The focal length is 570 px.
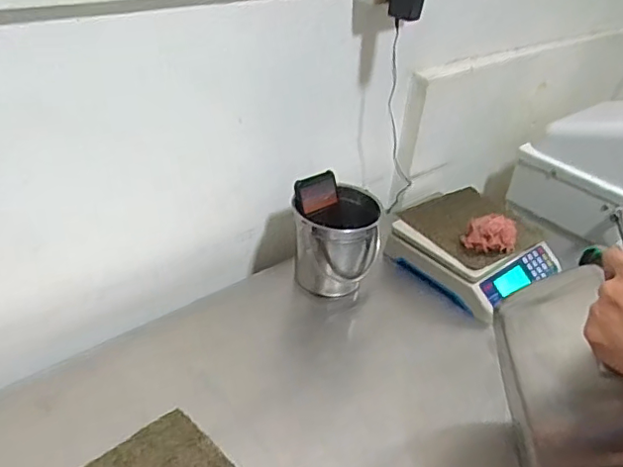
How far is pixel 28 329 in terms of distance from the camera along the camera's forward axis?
2.420 ft

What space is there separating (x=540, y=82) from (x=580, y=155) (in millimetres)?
195

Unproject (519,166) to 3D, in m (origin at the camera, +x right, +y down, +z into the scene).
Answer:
(0.453, -0.146, 1.222)

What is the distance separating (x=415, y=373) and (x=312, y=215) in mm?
271

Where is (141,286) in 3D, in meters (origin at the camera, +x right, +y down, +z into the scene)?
(-0.238, 0.074, 0.805)

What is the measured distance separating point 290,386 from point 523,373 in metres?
0.324

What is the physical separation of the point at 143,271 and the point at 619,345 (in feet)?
1.978

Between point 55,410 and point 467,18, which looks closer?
point 55,410

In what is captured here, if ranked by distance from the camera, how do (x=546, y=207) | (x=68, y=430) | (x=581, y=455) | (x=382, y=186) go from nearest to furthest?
(x=581, y=455), (x=68, y=430), (x=382, y=186), (x=546, y=207)

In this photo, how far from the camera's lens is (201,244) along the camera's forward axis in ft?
2.832

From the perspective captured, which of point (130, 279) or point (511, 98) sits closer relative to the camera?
point (130, 279)

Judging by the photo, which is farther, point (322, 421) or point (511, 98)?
point (511, 98)

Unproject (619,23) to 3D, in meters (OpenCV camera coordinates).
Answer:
(0.900, -0.615, 1.628)

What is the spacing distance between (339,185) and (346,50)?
0.669 feet

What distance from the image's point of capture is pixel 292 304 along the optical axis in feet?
2.955

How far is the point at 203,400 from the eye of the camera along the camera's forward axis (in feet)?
2.249

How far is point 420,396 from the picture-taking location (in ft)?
2.420

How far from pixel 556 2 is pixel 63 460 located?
1.268 meters

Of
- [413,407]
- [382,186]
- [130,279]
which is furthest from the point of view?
[382,186]

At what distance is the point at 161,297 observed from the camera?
82.8 cm

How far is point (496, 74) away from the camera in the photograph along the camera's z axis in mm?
1097

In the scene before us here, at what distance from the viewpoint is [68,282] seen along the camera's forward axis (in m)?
0.743

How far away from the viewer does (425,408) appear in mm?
720
